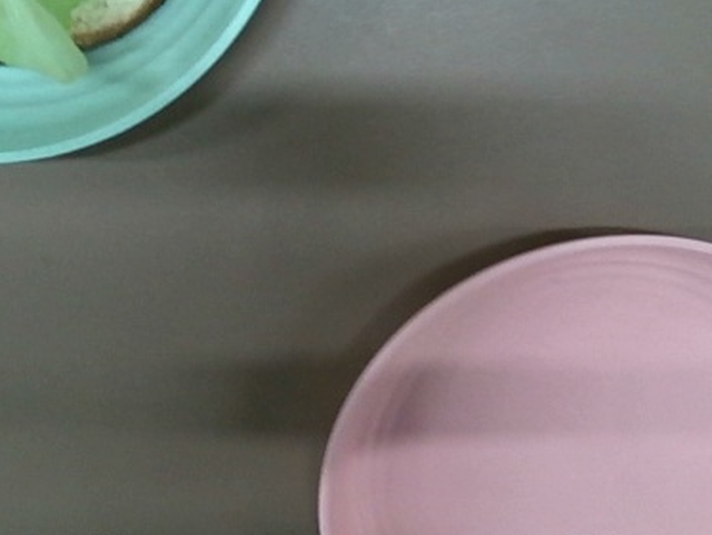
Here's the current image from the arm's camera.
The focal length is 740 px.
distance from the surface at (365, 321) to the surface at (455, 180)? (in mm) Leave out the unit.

57

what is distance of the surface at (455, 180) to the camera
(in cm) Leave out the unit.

24.1

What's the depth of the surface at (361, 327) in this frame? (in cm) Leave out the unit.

25.7

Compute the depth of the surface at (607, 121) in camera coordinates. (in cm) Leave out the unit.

23.4

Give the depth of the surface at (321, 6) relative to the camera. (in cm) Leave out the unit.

22.7

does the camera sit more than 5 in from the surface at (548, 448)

Yep

